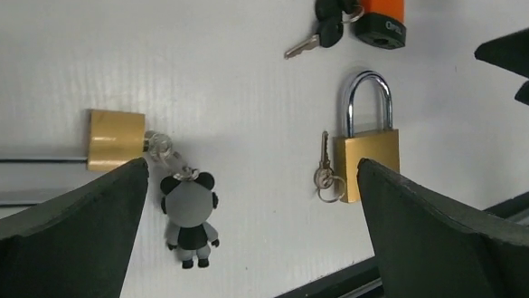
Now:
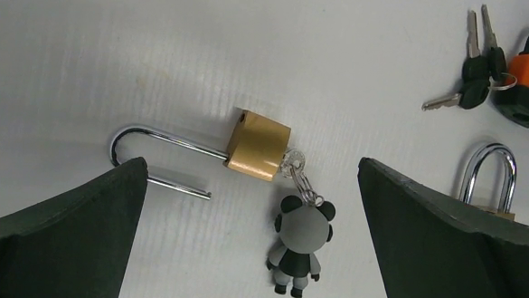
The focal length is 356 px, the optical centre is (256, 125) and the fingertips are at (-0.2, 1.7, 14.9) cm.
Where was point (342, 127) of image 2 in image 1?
[204, 97]
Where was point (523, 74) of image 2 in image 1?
[370, 2]
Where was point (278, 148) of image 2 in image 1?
[137, 136]
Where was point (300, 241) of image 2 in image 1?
[188, 216]
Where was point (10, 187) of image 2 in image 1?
out of view
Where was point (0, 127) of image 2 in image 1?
out of view
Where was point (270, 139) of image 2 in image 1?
[125, 131]
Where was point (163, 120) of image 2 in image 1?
[4, 144]
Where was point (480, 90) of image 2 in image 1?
[335, 26]
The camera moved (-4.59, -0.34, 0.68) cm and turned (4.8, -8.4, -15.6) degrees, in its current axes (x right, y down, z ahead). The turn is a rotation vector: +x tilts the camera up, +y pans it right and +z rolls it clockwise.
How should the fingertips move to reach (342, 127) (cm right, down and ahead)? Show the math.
In image 1: (204, 97)
Lens distortion: small
Without the rotation = (204, 97) rotated by (-4.8, 8.4, 15.6) degrees = (261, 121)
Disparity in x = 261 - 342 = -81 px
Pixels from centre = 261 - 256 = 5 px
Depth = (focal length * move right - pixels from centre * move ahead) / disparity = (356 * (-4.59) - 5 * 0.68) / (-81) = (-1634.04 - 3.4) / (-81) = -1637.44 / (-81) = 20.2 cm
Right of the camera = (x - centre x) * depth / focal length = (342 - 256) * 20.2 / 356 = 4.9 cm
Down from the camera = (y - centre y) * depth / focal length = (127 - 125) * 20.2 / 356 = 0.1 cm
Offset = (right, down, depth) - fingertips = (4.9, 0.1, 20.2) - (-0.2, 1.7, 14.9) = (5.1, -1.6, 5.3) cm
Between the fingers? no
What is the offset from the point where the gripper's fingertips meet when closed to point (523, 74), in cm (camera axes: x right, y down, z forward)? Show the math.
In image 1: (370, 2)
Lens distortion: small
Without the rotation = (370, 2) rotated by (-4.8, 8.4, 15.6) degrees = (454, 71)
Disparity in x = 454 - 523 = -69 px
Pixels from centre = 454 - 256 = 198 px
Depth = (focal length * move right - pixels from centre * move ahead) / disparity = (356 * (-4.59) - 198 * 0.68) / (-69) = (-1634.04 - 134.64) / (-69) = -1768.68 / (-69) = 25.6 cm
Right of the camera ~ 19.5 cm
Down from the camera ~ -3.7 cm
Offset = (right, down, depth) - fingertips = (19.5, -3.7, 25.6) - (-0.2, 1.7, 14.9) = (19.7, -5.4, 10.7) cm
Between the fingers? no
